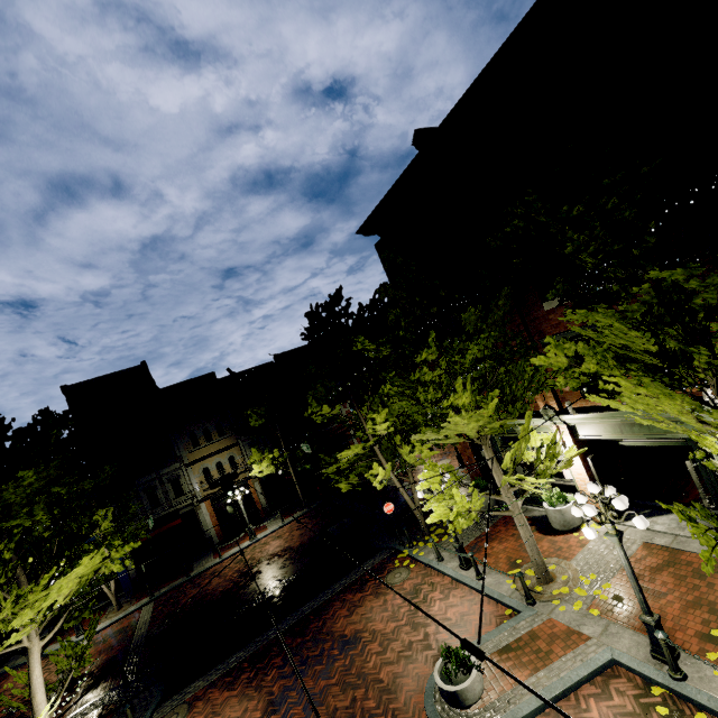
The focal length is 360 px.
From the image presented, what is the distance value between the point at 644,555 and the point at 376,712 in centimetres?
814

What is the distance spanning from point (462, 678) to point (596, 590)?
425 cm

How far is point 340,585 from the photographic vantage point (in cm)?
1465

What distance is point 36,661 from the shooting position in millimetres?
9016

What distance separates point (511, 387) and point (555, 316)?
9.38 feet

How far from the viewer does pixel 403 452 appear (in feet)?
46.8

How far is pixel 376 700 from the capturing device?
8.92 m

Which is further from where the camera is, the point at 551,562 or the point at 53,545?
the point at 551,562

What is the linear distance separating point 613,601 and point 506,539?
171 inches

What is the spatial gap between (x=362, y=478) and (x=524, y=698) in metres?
20.6

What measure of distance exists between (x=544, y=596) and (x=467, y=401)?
618cm

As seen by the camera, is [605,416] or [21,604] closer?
[21,604]

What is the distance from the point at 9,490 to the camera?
7941 mm

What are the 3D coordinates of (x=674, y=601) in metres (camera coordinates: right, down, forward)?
(7.26, 5.58, 8.25)

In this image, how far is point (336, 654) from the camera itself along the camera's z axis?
11.0 m

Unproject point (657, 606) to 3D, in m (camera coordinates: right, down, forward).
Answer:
(6.91, 5.72, 8.30)

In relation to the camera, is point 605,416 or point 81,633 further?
point 81,633

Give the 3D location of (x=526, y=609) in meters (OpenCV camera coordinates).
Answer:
(4.49, 6.71, 9.61)

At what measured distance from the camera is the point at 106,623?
1998cm

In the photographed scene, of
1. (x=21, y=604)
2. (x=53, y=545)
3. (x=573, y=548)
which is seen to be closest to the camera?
(x=21, y=604)

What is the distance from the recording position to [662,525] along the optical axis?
10.6 metres

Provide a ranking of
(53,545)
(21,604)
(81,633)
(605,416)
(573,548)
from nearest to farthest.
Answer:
(21,604) → (53,545) → (605,416) → (573,548) → (81,633)

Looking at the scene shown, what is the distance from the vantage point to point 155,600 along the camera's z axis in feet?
68.0
